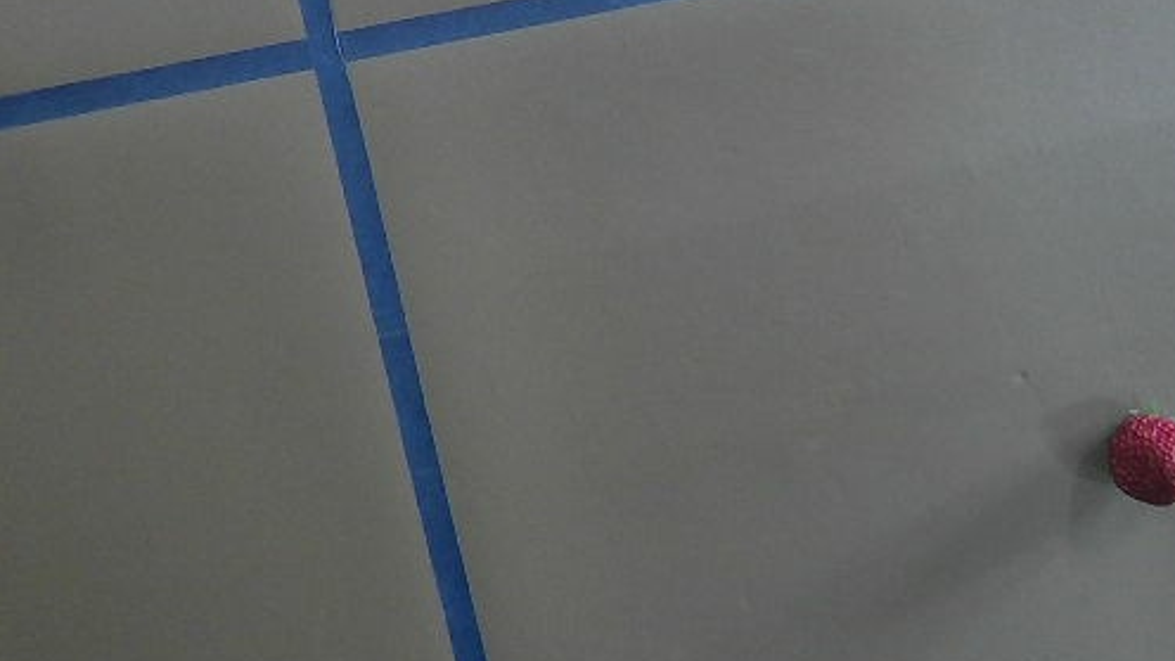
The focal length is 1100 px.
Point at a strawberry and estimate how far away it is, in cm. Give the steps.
Position in the image: (1152, 448)
Opposite edges: (1156, 415), (1156, 503)
Apparent span = 503 - 415 = 88 px
Actual span ≈ 2.9 cm
Depth = focal length · actual span / apparent span = 1100 · 2.9 / 88 = 36.2 cm
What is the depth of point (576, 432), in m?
0.365
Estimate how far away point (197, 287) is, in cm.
34.5
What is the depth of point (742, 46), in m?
0.370
